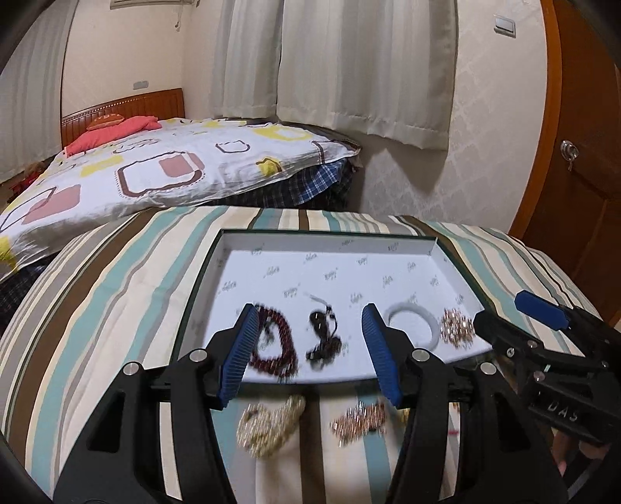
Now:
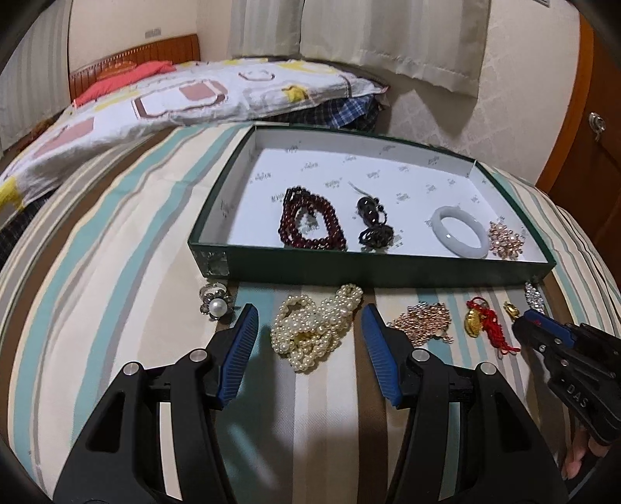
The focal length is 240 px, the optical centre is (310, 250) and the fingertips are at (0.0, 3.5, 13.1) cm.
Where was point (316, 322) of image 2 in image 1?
[267, 429]
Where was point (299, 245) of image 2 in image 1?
[256, 365]
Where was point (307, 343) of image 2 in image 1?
[262, 442]
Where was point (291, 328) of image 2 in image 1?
[250, 432]
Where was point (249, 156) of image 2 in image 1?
[217, 262]
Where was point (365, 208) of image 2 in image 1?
[316, 323]
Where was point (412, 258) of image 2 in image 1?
[349, 381]
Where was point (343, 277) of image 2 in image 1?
[290, 392]
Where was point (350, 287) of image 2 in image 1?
[296, 399]
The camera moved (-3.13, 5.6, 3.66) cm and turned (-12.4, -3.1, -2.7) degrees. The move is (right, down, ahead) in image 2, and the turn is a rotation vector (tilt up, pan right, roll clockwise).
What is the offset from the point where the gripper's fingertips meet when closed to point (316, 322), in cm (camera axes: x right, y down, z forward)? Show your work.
In image 1: (267, 429)
Lens distortion: too large to triangulate
Estimated depth ≈ 12.2 cm
Right of the camera = (x - centre x) × depth / focal length = (316 - 310) × 12.2 / 240 = 0.3 cm
Down from the camera = (y - centre y) × depth / focal length = (322 - 250) × 12.2 / 240 = 3.7 cm
From the fingertips = (right, down, depth) - fingertips = (0.3, 3.7, 12.2) - (0.0, 3.5, 13.1) = (0.3, 0.2, -0.9) cm
Between the fingers? yes
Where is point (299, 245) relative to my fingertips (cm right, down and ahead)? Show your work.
In image 1: (256, 365)
Lens distortion: too large to triangulate
Estimated depth ≈ 16.6 cm
Right of the camera = (x - centre x) × depth / focal length = (299 - 310) × 16.6 / 240 = -0.8 cm
Down from the camera = (y - centre y) × depth / focal length = (245 - 250) × 16.6 / 240 = -0.3 cm
From the fingertips = (right, down, depth) - fingertips = (-0.8, -0.3, 16.6) - (0.0, 3.5, 13.1) = (-0.8, -3.8, 3.5) cm
Between the fingers? no
